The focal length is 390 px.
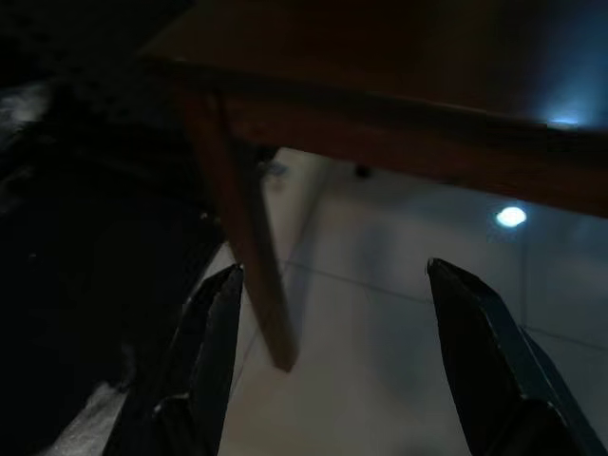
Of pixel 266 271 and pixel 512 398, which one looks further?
pixel 266 271

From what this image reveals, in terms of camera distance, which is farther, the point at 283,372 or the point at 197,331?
the point at 283,372

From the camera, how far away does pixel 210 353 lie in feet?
0.261

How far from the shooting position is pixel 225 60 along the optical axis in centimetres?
27.6

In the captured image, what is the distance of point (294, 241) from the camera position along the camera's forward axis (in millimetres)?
1006

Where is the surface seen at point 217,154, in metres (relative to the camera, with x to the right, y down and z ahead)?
(-0.083, -0.066, 0.351)

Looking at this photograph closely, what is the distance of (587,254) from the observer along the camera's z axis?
92.6 cm

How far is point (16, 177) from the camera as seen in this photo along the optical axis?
1.119 m

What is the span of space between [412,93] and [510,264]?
2.694ft

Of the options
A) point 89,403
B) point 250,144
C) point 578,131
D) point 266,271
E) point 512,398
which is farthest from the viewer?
point 89,403

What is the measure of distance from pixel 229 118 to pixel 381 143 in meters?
0.125

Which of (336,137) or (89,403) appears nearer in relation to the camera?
(336,137)

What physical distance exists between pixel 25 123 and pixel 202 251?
0.677 meters

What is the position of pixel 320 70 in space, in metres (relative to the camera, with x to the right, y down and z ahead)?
(0.008, -0.105, 0.260)

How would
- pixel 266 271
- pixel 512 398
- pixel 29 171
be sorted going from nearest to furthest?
pixel 512 398, pixel 266 271, pixel 29 171

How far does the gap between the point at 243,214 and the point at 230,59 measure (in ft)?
0.573

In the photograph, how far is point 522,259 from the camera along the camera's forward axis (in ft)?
3.055

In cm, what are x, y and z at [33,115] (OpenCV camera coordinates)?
(-79.8, -32.4, 111.9)

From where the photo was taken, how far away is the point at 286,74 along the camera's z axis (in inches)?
10.26

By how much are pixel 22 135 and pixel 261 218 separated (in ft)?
3.422

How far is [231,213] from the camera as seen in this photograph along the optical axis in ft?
1.370

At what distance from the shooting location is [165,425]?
0.215 feet

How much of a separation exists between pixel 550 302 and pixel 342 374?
0.495m
